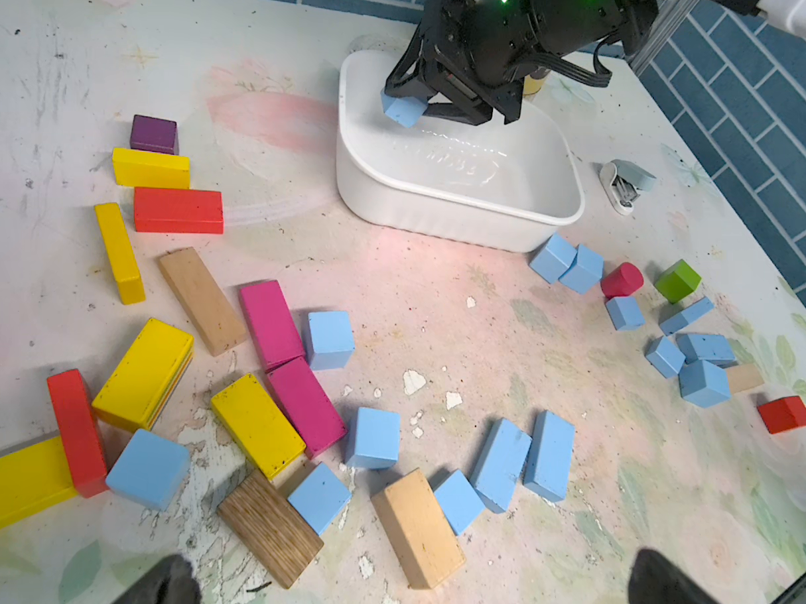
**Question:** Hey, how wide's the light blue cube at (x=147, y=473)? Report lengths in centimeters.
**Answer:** 3.4 cm

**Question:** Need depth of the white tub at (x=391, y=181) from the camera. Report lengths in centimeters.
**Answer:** 34.6 cm

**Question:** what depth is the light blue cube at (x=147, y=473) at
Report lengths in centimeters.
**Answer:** 23.5 cm

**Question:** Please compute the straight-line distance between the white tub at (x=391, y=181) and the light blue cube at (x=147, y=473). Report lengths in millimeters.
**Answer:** 239 mm

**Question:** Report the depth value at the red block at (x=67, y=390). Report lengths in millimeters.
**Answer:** 238 mm

